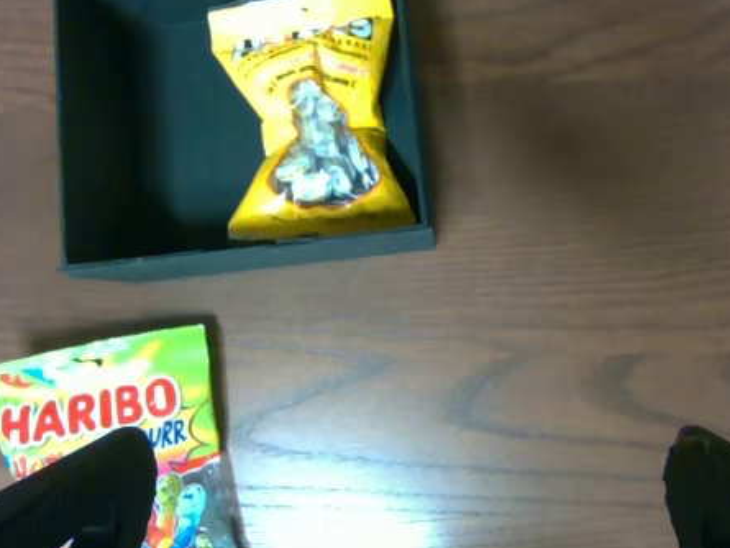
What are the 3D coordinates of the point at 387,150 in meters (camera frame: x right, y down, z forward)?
(0.016, -0.081, 0.350)

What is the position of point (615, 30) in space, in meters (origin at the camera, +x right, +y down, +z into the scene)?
(0.165, -0.160, 0.337)

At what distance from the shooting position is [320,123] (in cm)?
31.9

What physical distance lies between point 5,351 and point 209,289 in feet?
0.49

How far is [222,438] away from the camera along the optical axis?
352 mm

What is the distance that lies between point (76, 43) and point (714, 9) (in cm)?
39.6

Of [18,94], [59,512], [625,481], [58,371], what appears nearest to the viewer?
[59,512]

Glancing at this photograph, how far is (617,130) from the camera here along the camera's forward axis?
13.03 inches

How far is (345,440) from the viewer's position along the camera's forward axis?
1.115 ft

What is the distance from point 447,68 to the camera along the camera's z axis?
1.150 feet

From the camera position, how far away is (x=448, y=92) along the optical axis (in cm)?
34.9

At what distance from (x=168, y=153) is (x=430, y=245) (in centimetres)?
19.2

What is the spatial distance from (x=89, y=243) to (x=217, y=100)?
12.9 centimetres

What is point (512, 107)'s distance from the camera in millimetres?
342

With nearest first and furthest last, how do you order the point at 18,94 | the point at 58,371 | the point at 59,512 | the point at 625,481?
the point at 59,512
the point at 625,481
the point at 58,371
the point at 18,94

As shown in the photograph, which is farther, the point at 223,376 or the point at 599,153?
the point at 223,376

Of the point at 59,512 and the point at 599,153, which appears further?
the point at 599,153

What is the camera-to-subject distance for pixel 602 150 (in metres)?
0.33

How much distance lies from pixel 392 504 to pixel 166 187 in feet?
0.84

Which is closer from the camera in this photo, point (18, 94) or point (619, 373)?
point (619, 373)

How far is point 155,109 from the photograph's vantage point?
0.38 meters

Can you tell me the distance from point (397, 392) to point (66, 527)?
271mm

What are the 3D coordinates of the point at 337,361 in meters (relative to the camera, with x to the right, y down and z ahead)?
(-0.017, 0.056, 0.345)
